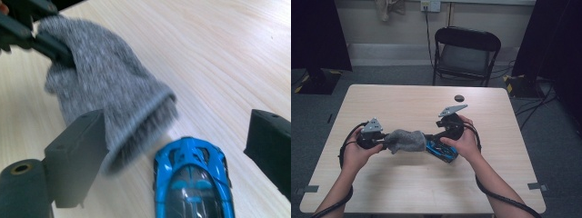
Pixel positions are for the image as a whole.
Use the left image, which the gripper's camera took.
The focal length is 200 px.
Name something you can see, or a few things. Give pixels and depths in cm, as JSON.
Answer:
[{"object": "blue toy car", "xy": [193, 181], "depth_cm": 16.5}]

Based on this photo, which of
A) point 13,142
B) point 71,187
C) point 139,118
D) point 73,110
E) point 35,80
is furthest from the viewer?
point 35,80

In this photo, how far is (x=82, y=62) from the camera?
171 mm

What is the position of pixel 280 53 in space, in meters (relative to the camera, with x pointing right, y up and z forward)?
(0.181, 0.075, 0.251)

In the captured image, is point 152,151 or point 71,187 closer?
point 71,187

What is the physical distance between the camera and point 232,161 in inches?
7.53

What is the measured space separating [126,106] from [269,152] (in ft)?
0.35

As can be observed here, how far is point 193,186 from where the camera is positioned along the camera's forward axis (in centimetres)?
16.1

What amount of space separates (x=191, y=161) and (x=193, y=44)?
0.19 metres

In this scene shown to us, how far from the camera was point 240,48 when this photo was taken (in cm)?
26.9

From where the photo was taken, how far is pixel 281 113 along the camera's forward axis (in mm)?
207

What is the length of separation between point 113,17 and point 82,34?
0.714ft

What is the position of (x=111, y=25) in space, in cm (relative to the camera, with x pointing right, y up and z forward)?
(-6.0, 15.1, 35.9)

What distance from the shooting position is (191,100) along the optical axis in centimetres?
23.9

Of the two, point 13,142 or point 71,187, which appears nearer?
point 71,187

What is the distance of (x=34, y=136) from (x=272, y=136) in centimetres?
26.6

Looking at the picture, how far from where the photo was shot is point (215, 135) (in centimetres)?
20.9

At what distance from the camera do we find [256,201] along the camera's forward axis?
0.554 feet
